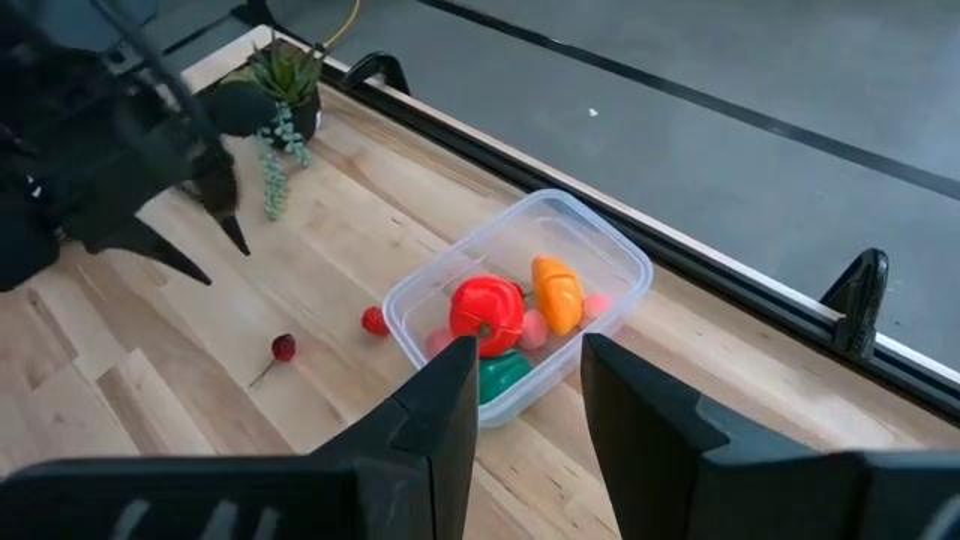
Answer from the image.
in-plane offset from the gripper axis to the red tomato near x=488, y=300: Left 1.2 centimetres and down 9.0 centimetres.
